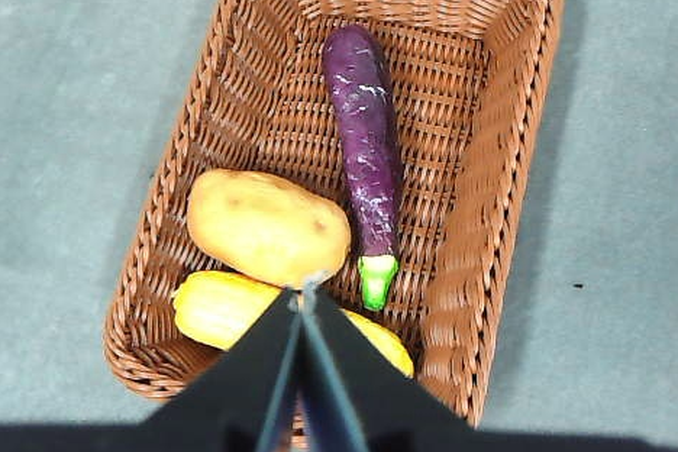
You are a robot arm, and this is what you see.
### Would you mind estimating how wide the purple eggplant is? Measure in inches.
around 1.3 in

### In three-dimensional space, how far apart are the yellow squash at (215, 309) and the orange-brown potato at (267, 226)? Measure in inches.
around 2.1 in

### Can you tell how far the woven brown basket is from the camera? Measure in inches.
around 13.7 in

### how long the purple eggplant is? Measure in inches.
around 6.1 in

### From this vantage point, how far off is the yellow squash? Measure in inches.
around 13.7 in

